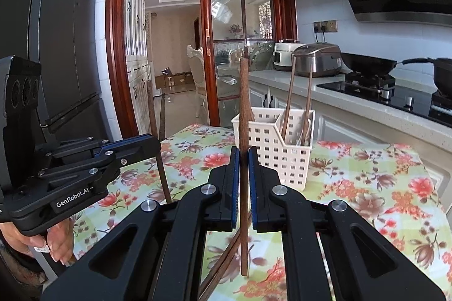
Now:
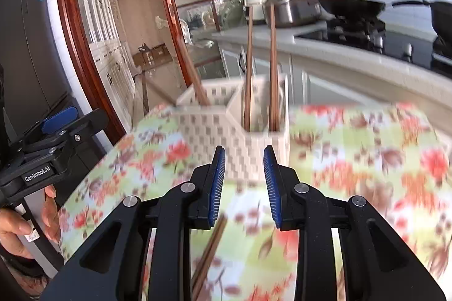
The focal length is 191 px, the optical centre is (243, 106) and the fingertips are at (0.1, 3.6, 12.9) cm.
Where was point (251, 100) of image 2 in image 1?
[288, 124]
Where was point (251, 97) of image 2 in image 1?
[287, 122]
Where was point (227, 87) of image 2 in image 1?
[270, 113]
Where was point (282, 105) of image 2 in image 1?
[309, 131]
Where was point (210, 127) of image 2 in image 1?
[259, 137]
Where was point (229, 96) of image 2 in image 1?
[274, 118]
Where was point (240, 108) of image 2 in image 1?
[278, 129]
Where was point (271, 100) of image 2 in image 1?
[304, 124]
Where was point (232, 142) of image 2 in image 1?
[273, 150]
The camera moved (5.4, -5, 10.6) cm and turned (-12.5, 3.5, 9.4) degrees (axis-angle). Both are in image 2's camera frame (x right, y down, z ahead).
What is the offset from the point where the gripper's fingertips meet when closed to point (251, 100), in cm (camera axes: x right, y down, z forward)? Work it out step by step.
In image 1: (288, 124)
Lens distortion: small
Corrected for the turn = (288, 124) rotated by (12.5, -3.5, -9.4) degrees = (275, 76)
Shift in x = 275 − 251 = 24 px
Pixels from centre = 275 − 243 = 32 px
Depth = (focal length × move right − pixels from centre × move ahead) ÷ shift = (191 × 5.4 − 32 × 10.6) ÷ 24 = (1031.4 − 339.2) ÷ 24 = 692.2 ÷ 24 = 28.8 cm
Right of the camera = (x − centre x) × depth ÷ focal length = (251 − 243) × 28.8 ÷ 191 = 1.2 cm
Down from the camera = (y − centre y) × depth ÷ focal length = (100 − 106) × 28.8 ÷ 191 = -0.9 cm
Offset = (right, down, depth) − fingertips = (1.2, -0.9, 28.8) − (0.1, 3.6, 12.9) = (1.1, -4.5, 15.9) cm
Between the fingers? no
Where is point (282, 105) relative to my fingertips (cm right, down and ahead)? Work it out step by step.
In image 1: (309, 131)
Lens distortion: small
Corrected for the turn = (309, 131) rotated by (12.5, -3.5, -9.4) degrees = (296, 79)
Shift in y = 79 − 105 = -26 px
Pixels from centre = 79 − 106 = -27 px
Depth = (focal length × move down − pixels from centre × move ahead) ÷ shift = (191 × (-5) − (-27) × 10.6) ÷ (-26) = (-955 − (-286.2)) ÷ (-26) = -668.8 ÷ (-26) = 25.7 cm
Right of the camera ≈ 5.5 cm
Down from the camera ≈ -0.2 cm
Offset = (right, down, depth) − fingertips = (5.5, -0.2, 25.7) − (0.1, 3.6, 12.9) = (5.4, -3.8, 12.8) cm
Between the fingers? no
